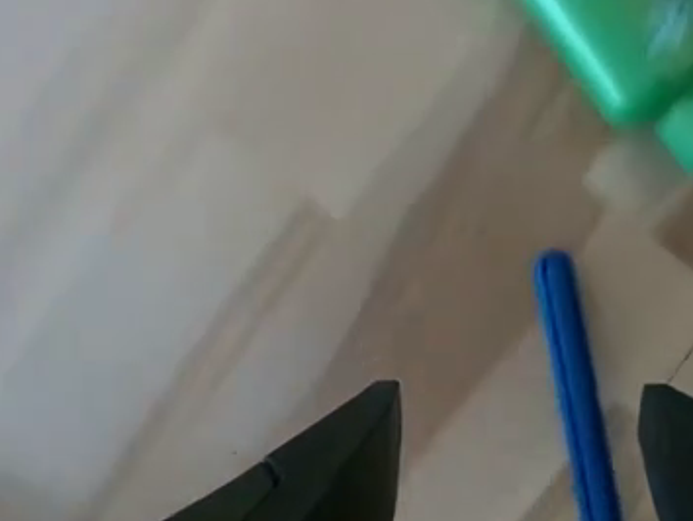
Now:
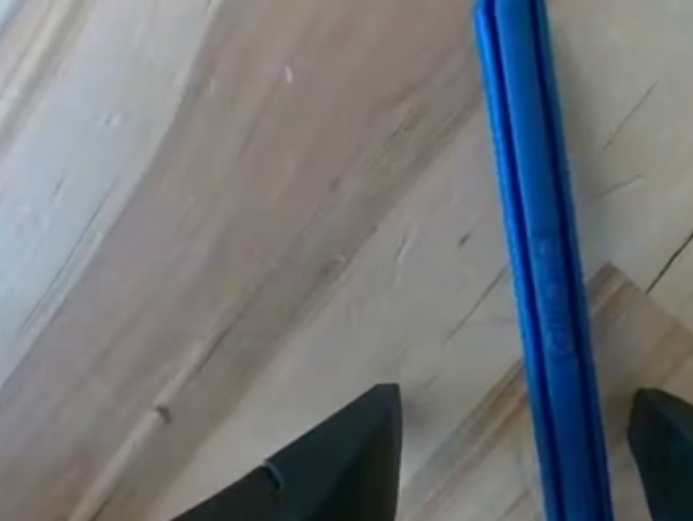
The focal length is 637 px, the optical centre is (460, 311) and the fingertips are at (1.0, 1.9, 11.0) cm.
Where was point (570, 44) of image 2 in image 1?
[589, 283]
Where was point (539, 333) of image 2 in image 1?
[576, 432]
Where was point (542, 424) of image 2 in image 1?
[580, 487]
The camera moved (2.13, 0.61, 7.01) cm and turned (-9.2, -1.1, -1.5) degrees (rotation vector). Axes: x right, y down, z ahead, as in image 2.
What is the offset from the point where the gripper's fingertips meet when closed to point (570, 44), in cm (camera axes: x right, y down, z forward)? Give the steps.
Match in image 1: (589, 283)
Lens distortion: small
Without the rotation = (589, 283) rotated by (9.2, 1.1, 1.5) degrees = (607, 182)
Disparity in y = 182 - 44 = 138 px
Pixels from centre = 182 - 311 = -129 px
Depth = (focal length * move down - pixels from centre * move ahead) / disparity = (637 * 0.61 - (-129) * 7.01) / 138 = (388.57 - (-904.29)) / 138 = 1292.86 / 138 = 9.4 cm
Right of the camera = (x - centre x) * depth / focal length = (570 - 460) * 9.4 / 637 = 1.6 cm
Down from the camera = (y - centre y) * depth / focal length = (44 - 311) * 9.4 / 637 = -3.9 cm
From the fingertips = (right, down, depth) - fingertips = (1.6, -3.9, 9.4) - (1.0, 1.9, 11.0) = (0.6, -5.8, -1.6) cm
Would closing now pinch that exact spot? no
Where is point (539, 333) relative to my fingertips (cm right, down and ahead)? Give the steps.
Match in image 1: (576, 432)
Lens distortion: small
Without the rotation = (576, 432) rotated by (9.2, 1.1, 1.5) degrees = (585, 332)
Disparity in x = 585 - 539 = 46 px
Pixels from centre = 585 - 460 = 125 px
Depth = (focal length * move right - pixels from centre * move ahead) / disparity = (637 * 2.13 - 125 * 7.01) / 46 = (1356.81 - 876.25) / 46 = 480.56 / 46 = 10.4 cm
Right of the camera = (x - centre x) * depth / focal length = (539 - 460) * 10.4 / 637 = 1.3 cm
Down from the camera = (y - centre y) * depth / focal length = (333 - 311) * 10.4 / 637 = 0.4 cm
From the fingertips = (right, down, depth) - fingertips = (1.3, 0.4, 10.4) - (1.0, 1.9, 11.0) = (0.3, -1.5, -0.6) cm
Would closing now pinch that exact spot? maybe
